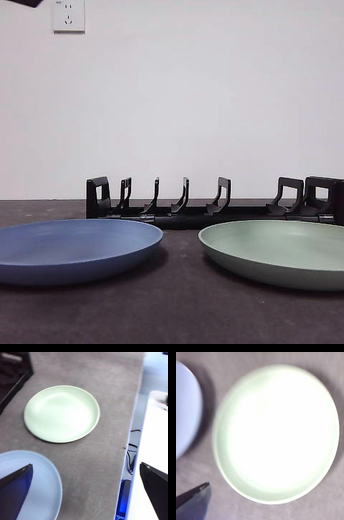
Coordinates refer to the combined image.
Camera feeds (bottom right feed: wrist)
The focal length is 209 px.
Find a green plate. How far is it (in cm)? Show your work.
Pixel: (276, 432)
Opposite edges: (243, 496), (309, 373)
Span in pixels = sqrt((309 - 243)^2 + (496 - 373)^2) = 140 px
True span: about 20.8 cm
Distance from the camera = focal length * true span / span in pixels = 209 * 20.8 / 140 = 31.1 cm
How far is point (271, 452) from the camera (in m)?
0.33
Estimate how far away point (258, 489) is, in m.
0.33
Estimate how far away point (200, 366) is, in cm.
40.4
